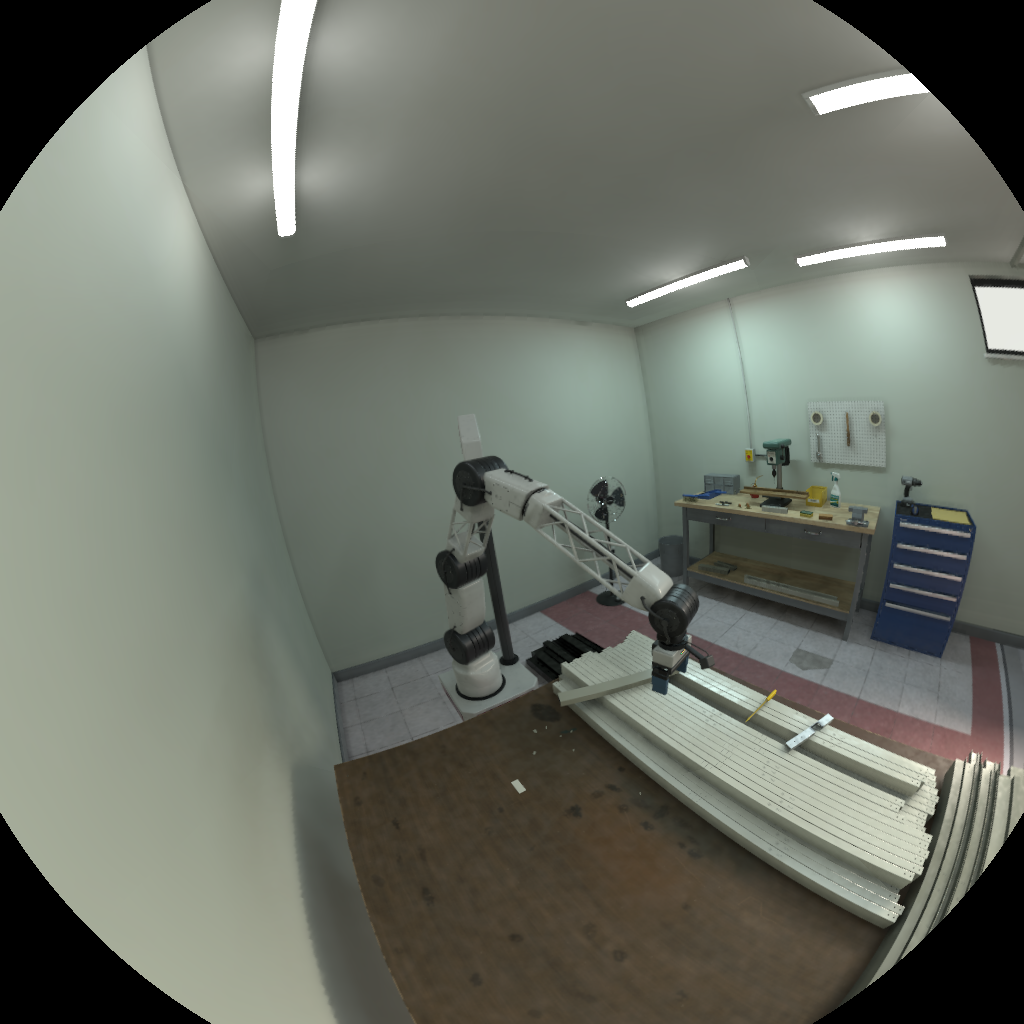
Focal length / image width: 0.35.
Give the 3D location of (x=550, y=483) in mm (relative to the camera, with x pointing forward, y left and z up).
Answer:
(3248, -352, 260)

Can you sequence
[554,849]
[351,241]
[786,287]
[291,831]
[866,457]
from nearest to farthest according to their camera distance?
1. [554,849]
2. [291,831]
3. [351,241]
4. [866,457]
5. [786,287]

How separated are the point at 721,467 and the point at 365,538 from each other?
329.1 centimetres

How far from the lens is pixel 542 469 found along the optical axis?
3.190 m

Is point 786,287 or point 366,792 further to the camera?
point 786,287

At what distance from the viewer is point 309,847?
609mm

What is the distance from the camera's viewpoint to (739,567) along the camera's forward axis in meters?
2.848

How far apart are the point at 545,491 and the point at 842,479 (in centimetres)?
285.1

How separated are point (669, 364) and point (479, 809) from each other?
12.887 feet

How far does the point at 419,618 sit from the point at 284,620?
1.312 meters

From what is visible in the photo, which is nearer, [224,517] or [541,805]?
[541,805]

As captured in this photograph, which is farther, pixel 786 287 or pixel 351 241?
pixel 786 287

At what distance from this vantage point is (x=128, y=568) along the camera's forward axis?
15.66 inches

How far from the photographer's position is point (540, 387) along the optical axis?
3.085 m

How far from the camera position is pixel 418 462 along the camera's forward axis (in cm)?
265.5

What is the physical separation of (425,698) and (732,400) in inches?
142.76

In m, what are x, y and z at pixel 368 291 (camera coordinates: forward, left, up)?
(1.824, 0.900, 1.383)

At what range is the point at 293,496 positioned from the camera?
223.0 cm

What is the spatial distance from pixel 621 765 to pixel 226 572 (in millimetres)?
1381

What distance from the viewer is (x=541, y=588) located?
3337 mm

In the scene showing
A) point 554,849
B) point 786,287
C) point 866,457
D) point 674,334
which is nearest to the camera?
point 554,849

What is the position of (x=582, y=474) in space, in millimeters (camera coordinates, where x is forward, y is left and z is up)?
(3415, -684, 364)

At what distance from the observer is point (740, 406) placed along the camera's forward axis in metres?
2.752
